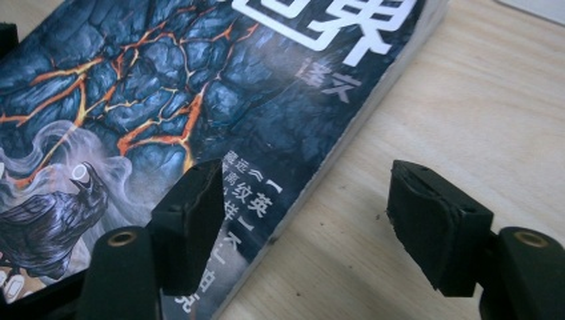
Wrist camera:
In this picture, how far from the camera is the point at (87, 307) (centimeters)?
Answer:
4.7 centimeters.
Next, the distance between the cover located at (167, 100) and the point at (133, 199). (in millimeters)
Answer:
47 millimeters.
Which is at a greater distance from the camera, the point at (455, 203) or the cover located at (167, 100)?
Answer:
The cover located at (167, 100).
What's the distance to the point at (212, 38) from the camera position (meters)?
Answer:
0.143 meters.
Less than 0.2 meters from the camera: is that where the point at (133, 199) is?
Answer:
Yes.
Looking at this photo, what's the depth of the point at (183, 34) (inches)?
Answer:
5.8 inches.
